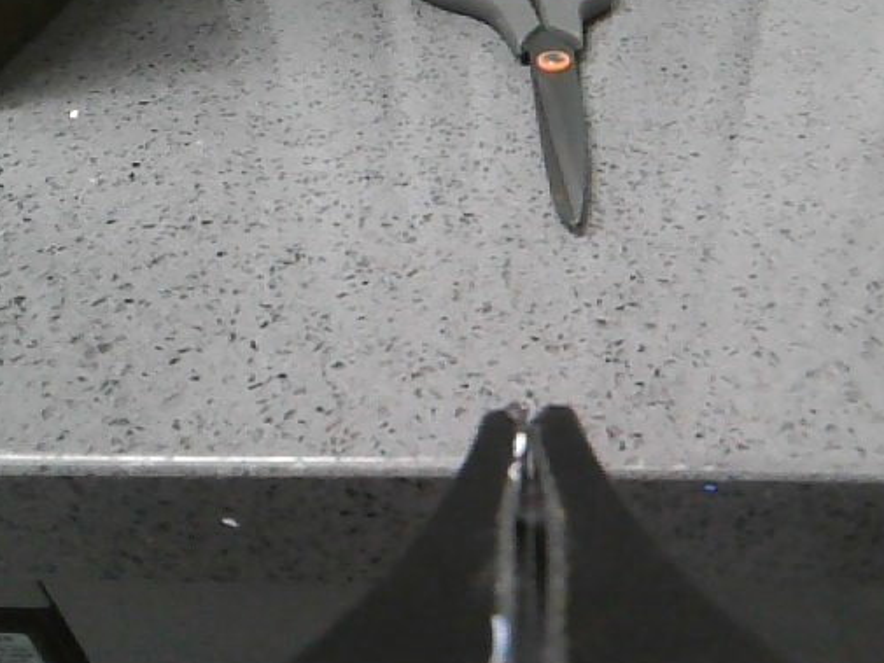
Question: I need the offset from my fingertips to the scissors at 540,14 along my own left/right, up/down and forward/back axes. In centimetres, please. Use a full sentence.
Answer: The end effector reaches the scissors at 540,14 with its fingertips after moving 0.7 centimetres right, 3.7 centimetres up and 22.3 centimetres forward.

